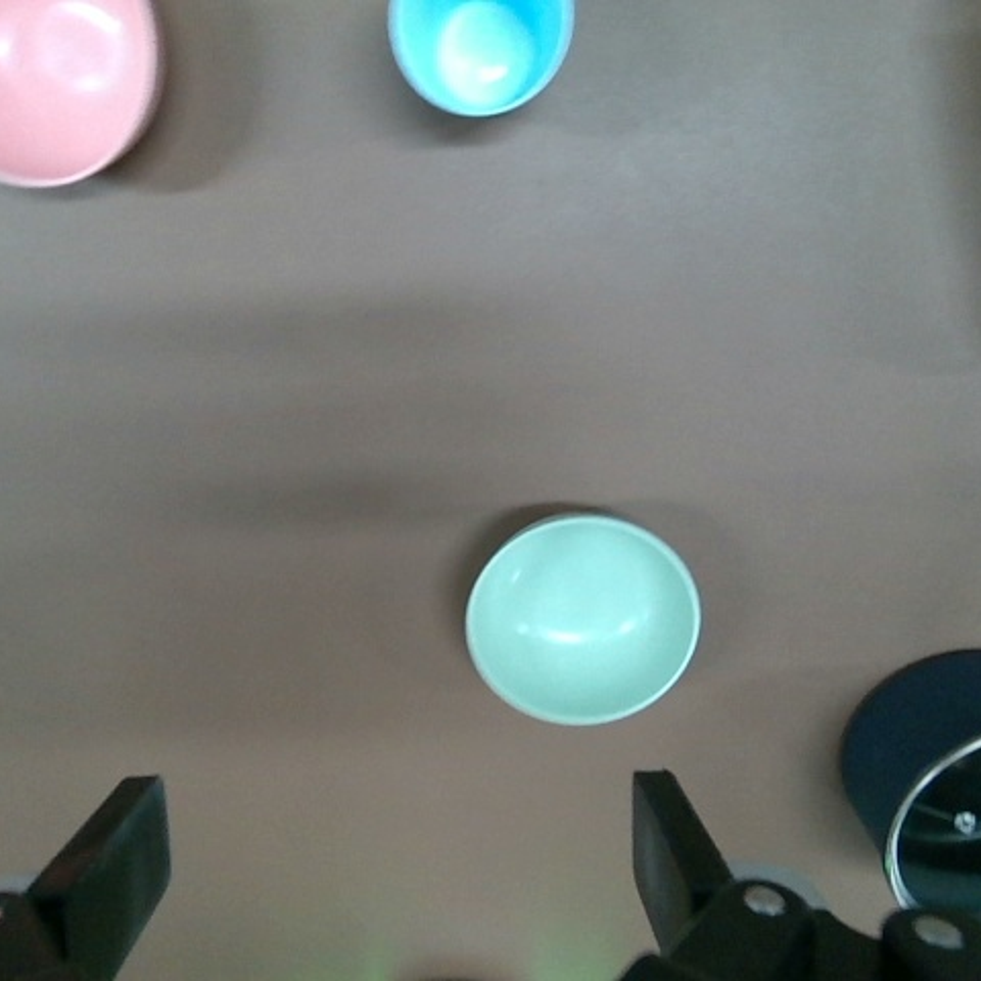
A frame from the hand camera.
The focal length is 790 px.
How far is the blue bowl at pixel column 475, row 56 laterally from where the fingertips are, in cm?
Best guess: 2.4 cm right.

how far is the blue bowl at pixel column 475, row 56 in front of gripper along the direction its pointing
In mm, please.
Something like 275 mm.

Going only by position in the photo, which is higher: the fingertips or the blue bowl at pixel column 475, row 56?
The blue bowl at pixel column 475, row 56 is higher in the photo.

